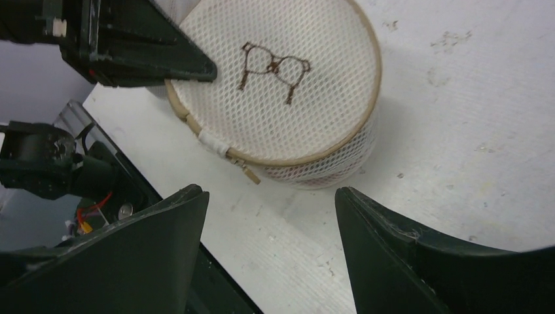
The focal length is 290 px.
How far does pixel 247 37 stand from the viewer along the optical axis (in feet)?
0.724

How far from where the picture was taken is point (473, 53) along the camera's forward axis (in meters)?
0.287

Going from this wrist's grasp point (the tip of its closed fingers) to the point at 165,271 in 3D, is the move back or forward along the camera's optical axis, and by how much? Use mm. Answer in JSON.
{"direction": "back", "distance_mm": 53}

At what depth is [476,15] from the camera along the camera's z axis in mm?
299

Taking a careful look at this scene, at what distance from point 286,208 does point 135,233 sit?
24.8 centimetres

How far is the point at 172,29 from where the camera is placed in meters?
0.206

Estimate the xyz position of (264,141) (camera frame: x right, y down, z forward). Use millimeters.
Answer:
(-8, -11, 207)

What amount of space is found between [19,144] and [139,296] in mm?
388

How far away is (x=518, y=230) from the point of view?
0.741ft

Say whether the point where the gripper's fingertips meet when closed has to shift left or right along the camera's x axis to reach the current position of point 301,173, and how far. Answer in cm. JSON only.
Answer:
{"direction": "right", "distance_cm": 2.2}

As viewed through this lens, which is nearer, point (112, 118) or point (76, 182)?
point (76, 182)

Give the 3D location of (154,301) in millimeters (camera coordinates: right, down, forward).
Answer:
(-38, 45, 87)

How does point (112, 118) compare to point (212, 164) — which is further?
point (112, 118)

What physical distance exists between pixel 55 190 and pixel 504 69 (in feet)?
1.793

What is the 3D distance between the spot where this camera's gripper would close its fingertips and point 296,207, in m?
0.174

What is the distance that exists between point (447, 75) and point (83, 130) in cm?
61.6

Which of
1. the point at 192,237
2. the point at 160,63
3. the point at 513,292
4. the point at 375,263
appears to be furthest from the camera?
the point at 160,63

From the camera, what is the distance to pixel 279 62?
21.7 centimetres

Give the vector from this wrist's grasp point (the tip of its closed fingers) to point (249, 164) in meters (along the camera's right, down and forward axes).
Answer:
(-0.016, -0.012, 0.059)

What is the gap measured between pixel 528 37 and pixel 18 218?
2.795 feet

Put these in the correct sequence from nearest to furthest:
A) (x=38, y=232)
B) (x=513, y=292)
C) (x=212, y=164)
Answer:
1. (x=513, y=292)
2. (x=212, y=164)
3. (x=38, y=232)

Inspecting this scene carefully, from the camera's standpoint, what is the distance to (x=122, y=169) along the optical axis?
46.5cm

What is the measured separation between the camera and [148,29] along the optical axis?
0.200 m

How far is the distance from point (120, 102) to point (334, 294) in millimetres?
513

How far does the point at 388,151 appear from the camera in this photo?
0.292 metres

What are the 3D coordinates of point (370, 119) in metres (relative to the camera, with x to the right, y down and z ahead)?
(0.072, -0.028, 0.213)

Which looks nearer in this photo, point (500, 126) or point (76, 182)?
point (500, 126)
